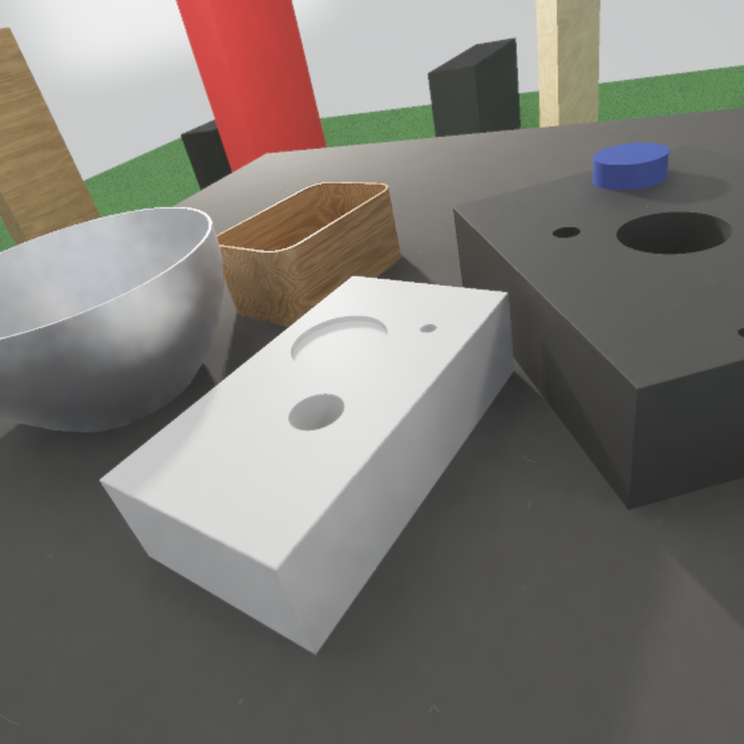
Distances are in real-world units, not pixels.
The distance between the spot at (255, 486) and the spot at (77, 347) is 13 cm.
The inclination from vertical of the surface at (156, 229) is 7°.
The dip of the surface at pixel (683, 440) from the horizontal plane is 90°.
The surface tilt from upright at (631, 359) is 90°.
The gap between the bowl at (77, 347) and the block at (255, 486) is 5 cm.
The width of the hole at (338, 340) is 5 cm.
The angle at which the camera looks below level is 34°.
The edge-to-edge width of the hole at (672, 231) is 5 cm.
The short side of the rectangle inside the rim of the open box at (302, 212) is 8 cm.
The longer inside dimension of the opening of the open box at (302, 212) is 13 cm.
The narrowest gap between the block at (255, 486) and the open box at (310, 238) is 6 cm.
